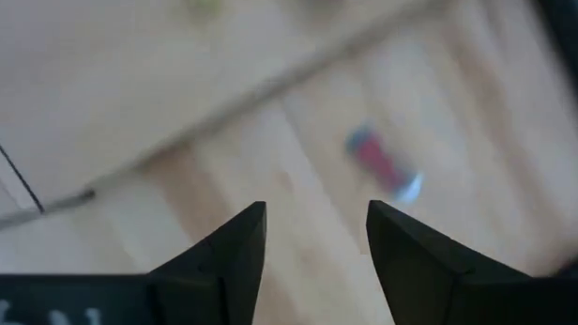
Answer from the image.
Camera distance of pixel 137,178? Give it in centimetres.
22.8
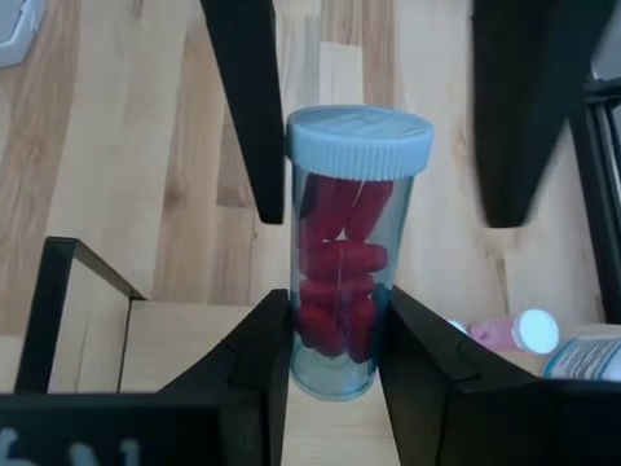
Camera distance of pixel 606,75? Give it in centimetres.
47.2
